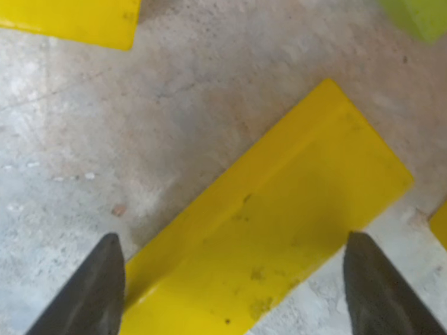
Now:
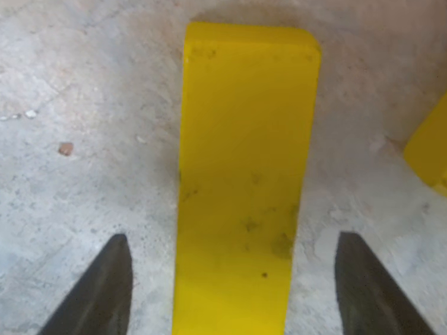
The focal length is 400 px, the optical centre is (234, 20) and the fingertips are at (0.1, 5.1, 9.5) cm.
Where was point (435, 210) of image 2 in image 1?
[446, 272]
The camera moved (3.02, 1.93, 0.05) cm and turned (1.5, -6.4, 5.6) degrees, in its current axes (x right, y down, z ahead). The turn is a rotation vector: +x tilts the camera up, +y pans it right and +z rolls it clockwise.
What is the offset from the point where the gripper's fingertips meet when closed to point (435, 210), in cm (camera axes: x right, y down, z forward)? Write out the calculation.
Match in image 1: (446, 272)
Lens distortion: small
Without the rotation = (446, 272) rotated by (-1.5, 6.4, -5.6) degrees = (539, 280)
Parallax in x = 539 - 435 = 104 px
Pixels from centre = 539 - 234 = 305 px
Depth = (focal length * move right - pixels from centre * move ahead) / parallax = (400 * 3.02 - 305 * 0.05) / 104 = (1208 - 15.25) / 104 = 1192.75 / 104 = 11.5 cm
Right of the camera ≈ 5.8 cm
Down from the camera ≈ 5.0 cm
From the fingertips = (right, down, depth) - fingertips = (5.8, 5.0, 11.5) - (0.1, 5.1, 9.5) = (5.7, -0.1, 2.0) cm
Between the fingers? no
